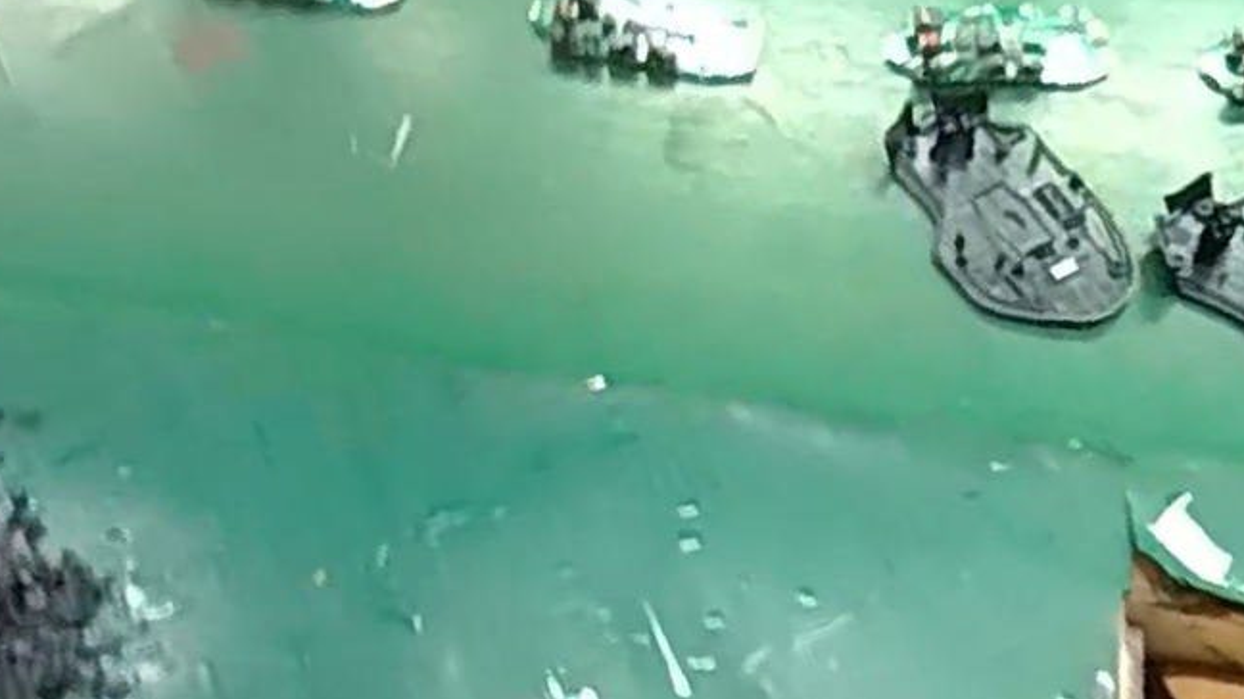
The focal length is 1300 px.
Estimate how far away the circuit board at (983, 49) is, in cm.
57.5
